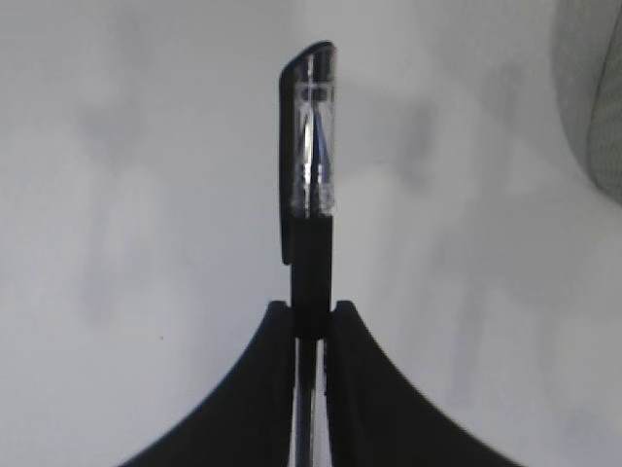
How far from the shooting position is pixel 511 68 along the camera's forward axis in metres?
0.226

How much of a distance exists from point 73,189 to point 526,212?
212 millimetres

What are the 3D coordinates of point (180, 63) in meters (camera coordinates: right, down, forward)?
(-0.061, -0.070, 0.220)

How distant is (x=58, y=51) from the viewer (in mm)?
218

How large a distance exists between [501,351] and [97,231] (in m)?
0.199

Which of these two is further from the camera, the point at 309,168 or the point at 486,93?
the point at 486,93

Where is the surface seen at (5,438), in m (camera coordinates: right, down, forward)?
(-0.144, 0.104, 0.223)

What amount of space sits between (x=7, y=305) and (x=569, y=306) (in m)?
0.264

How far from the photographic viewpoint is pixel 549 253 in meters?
0.230

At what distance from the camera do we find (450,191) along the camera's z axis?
0.746 feet

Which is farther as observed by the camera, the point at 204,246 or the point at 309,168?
the point at 204,246

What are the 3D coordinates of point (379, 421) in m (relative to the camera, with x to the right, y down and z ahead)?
(0.010, 0.030, 0.070)

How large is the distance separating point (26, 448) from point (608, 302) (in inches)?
11.20

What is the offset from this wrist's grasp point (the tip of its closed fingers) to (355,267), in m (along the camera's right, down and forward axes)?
(0.021, -0.001, 0.106)

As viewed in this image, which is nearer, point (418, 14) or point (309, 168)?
point (309, 168)

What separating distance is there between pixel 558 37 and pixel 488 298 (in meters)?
0.127

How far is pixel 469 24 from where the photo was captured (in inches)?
8.82

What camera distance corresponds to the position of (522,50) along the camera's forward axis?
0.739ft

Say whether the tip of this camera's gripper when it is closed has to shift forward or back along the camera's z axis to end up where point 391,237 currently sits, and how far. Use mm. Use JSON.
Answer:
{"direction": "forward", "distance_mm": 106}

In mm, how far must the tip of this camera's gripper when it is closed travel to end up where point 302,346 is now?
11

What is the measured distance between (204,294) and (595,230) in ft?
0.619

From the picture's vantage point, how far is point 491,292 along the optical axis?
230 millimetres

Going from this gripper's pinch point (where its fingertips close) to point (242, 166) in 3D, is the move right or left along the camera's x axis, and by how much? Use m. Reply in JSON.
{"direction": "left", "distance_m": 0.032}

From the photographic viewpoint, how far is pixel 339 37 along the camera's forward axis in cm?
22.2

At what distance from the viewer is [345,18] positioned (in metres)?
0.222
